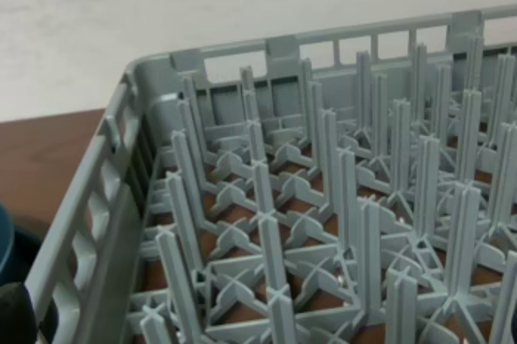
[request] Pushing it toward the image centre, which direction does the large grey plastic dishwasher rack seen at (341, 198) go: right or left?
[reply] Left.
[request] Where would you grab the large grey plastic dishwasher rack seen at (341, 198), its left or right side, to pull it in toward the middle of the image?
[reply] Left.
